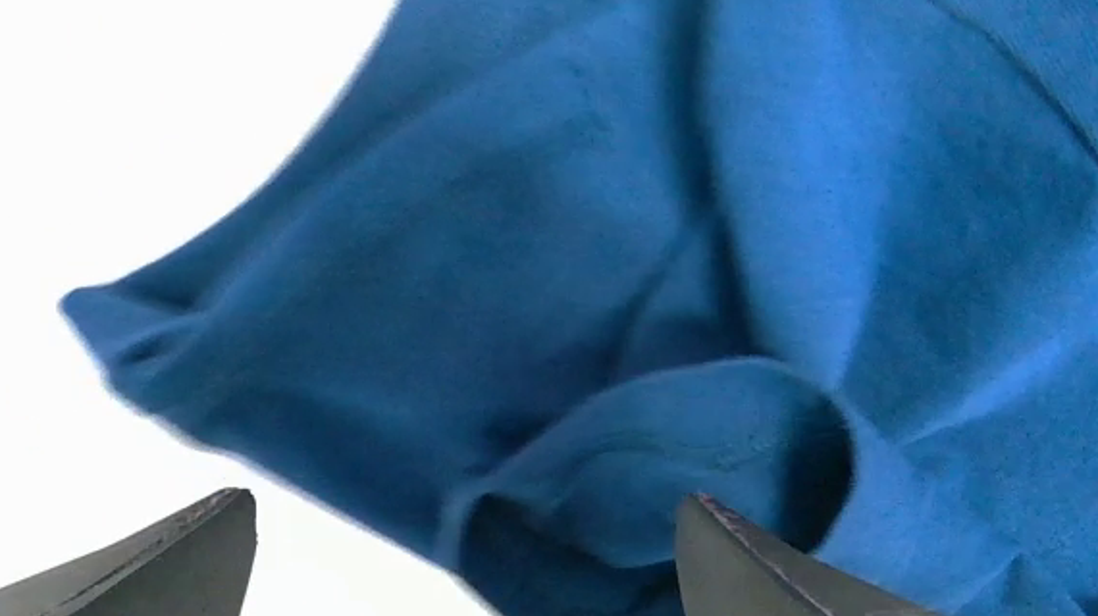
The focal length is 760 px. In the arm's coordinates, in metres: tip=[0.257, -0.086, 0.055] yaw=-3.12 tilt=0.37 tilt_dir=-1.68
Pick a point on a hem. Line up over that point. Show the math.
Hem: pixel (655, 472)
Where the gripper would land: (459, 415)
Offset right in the picture ~ 0.043 m
Offset up in the picture ~ -0.004 m
Picture right, in the arm's axes = (cos(yaw), sin(yaw)) = (cos(-3.12), sin(-3.12)) = (-1.000, -0.022)
Picture up, in the arm's axes = (-sin(yaw), cos(yaw)) = (0.022, -1.000)
Move = offset right * picture right + offset up * picture up = 0.043 * (-1.000, -0.022) + (-0.004) * (0.022, -1.000) = (-0.043, 0.003) m
Goal = tip + move = (0.257, -0.086) + (-0.043, 0.003) = (0.214, -0.083) m
Length of the move = sqrt((-0.043)**2 + 0.003**2) = 0.043 m
Lined up before the move (within 0.02 m)? 0.043 >= 0.02, so no
